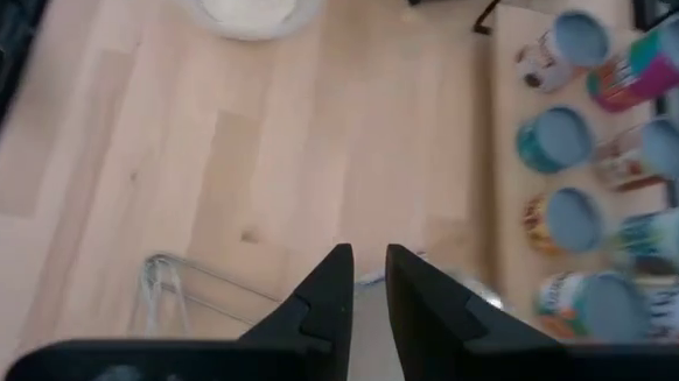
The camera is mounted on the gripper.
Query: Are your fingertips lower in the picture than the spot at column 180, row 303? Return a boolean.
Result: false
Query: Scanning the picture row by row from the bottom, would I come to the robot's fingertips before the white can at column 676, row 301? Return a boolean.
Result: false
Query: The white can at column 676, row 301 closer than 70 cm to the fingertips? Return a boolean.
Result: true
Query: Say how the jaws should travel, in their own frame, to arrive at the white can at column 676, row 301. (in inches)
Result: 11 in right, 5 in down, 6 in forward
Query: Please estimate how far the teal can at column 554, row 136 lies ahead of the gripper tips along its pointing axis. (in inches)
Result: 11 in
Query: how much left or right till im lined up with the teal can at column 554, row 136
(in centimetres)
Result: 22 cm right
